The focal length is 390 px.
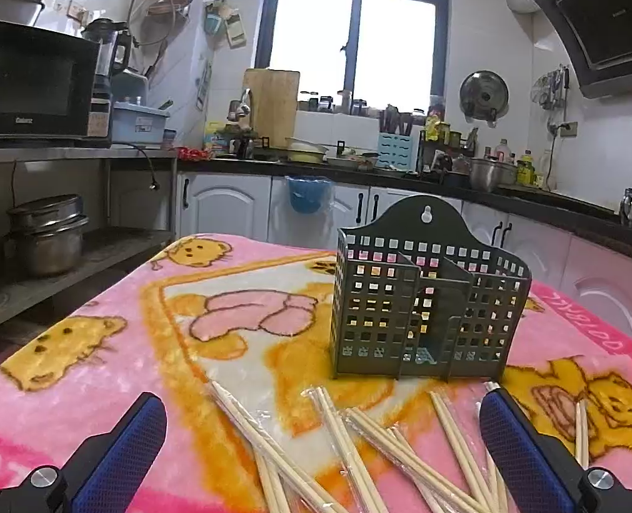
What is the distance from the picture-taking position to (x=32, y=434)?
190 mm

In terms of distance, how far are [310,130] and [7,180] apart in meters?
1.549

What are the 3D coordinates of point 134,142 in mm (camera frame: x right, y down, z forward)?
(-683, -444, 1303)

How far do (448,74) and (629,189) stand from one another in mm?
1390

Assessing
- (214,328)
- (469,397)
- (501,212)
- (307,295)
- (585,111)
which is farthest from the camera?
(585,111)

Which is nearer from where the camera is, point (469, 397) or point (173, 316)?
point (469, 397)

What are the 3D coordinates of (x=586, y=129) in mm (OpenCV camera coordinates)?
(1246, -625, 1399)

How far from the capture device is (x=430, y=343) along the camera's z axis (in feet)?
1.131

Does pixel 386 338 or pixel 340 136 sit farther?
pixel 340 136

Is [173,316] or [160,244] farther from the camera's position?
[160,244]

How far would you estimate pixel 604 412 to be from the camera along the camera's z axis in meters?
0.276

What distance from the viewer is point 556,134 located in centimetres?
165.9

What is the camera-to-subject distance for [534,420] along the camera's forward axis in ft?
0.885

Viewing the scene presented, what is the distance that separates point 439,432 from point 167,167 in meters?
1.591

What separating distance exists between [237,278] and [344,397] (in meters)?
0.324

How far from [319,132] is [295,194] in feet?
2.354

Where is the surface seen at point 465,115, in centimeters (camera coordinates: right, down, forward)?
(85.4, -82.8, 201.1)

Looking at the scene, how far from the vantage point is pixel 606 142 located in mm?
1247

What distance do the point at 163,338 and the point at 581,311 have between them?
68.0cm

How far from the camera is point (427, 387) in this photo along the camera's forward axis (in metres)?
0.319

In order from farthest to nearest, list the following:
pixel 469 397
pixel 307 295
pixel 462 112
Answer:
pixel 462 112 → pixel 307 295 → pixel 469 397

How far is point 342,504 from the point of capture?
0.185 m

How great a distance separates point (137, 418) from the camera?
8.7cm
